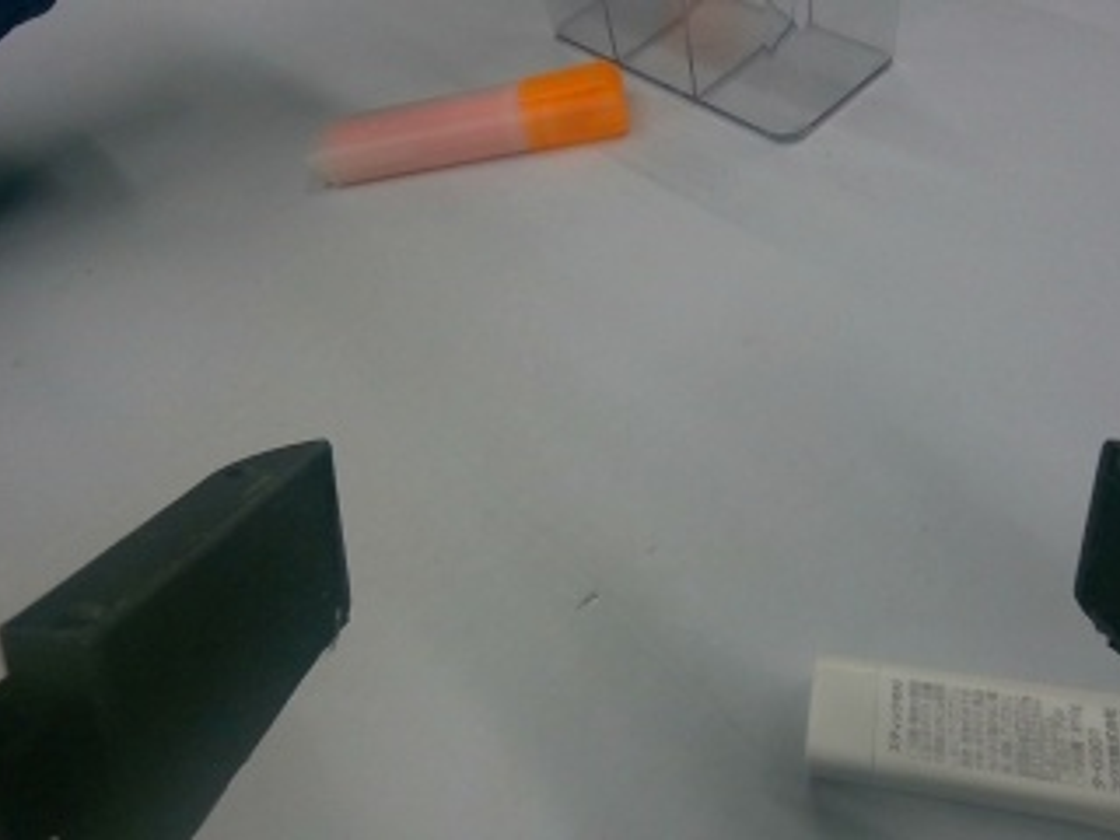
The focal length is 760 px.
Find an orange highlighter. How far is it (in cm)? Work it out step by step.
Location: (565, 110)
Opposite edges: (317, 156), (623, 95)
Size in the image = √((623 - 317)² + (156 - 95)²) = 312 px
Real size ≈ 11.1 cm
Distance = focal length × real size / size in the image = 760 × 11.1 / 312 = 27.0 cm
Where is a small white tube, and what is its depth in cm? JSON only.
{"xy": [1093, 761], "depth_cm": 12.2}
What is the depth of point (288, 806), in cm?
16.1
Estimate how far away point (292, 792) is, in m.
0.162
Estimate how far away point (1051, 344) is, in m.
0.190
